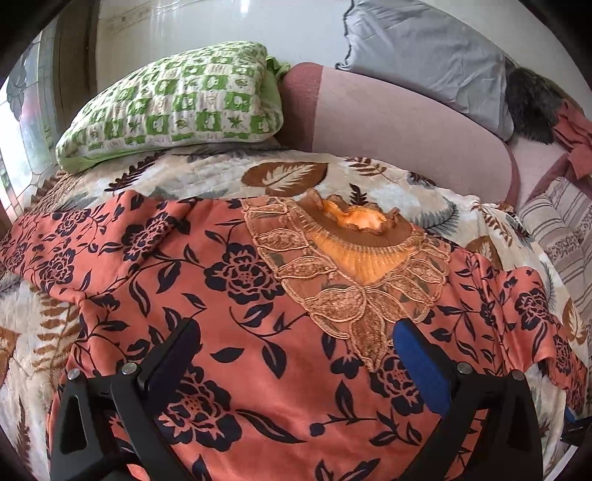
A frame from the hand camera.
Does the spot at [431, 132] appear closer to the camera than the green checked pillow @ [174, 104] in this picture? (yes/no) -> No
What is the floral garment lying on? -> The leaf-print bedding
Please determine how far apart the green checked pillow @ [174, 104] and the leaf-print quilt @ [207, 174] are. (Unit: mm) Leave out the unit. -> 157
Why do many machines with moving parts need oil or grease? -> Lubrication reduces friction and wear between the parts that rub together.
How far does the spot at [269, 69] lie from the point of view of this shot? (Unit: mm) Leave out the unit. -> 479
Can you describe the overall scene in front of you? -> A garment with a dark floral pattern and a lace-like neckline is spread out on bedding printed with leaves. Behind it are a green and white pillow, a grey pillow and a pinkish padded backrest. My two dark gripper fingers show at the bottom of the view.
